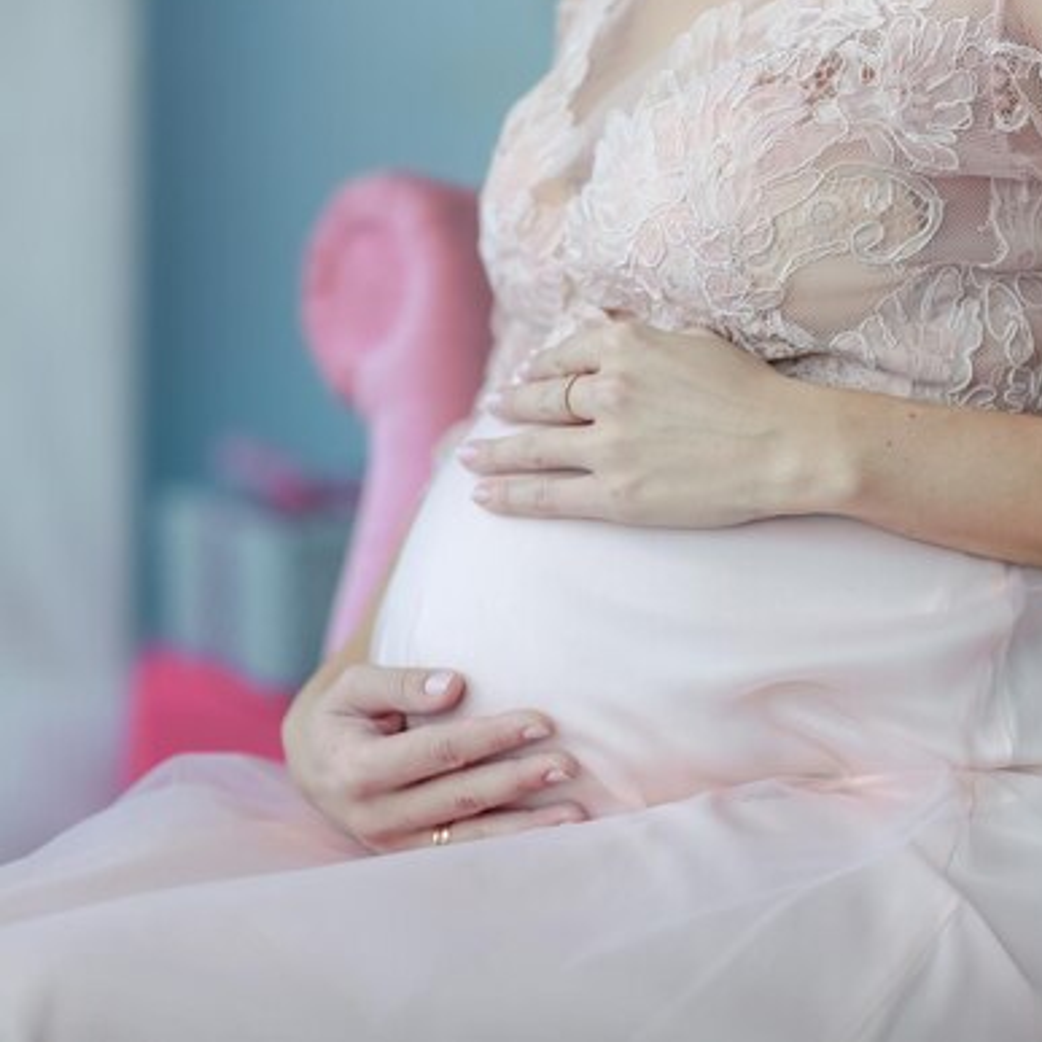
At what distance from the camera does the pink chair appear? 216 cm
At what distance from the camera does the wrapped present seen at column 249, row 580 appear? 382 cm
At what distance from the camera does pixel column 49, row 679 appear? 371 cm
At what distance from the camera does pixel column 655, row 197 appear? 169 cm
At what distance from the camera does pixel column 895, row 790 appear? 165 cm
At what distance from the camera does pixel column 348, row 144 appear? 411 cm
The pink chair seen at column 402, row 399 from the wrapped present seen at column 249, row 580, distance? 171 cm
I need the actual distance from pixel column 895, row 790 to pixel column 49, row 679, not the on-screen one. 223 cm
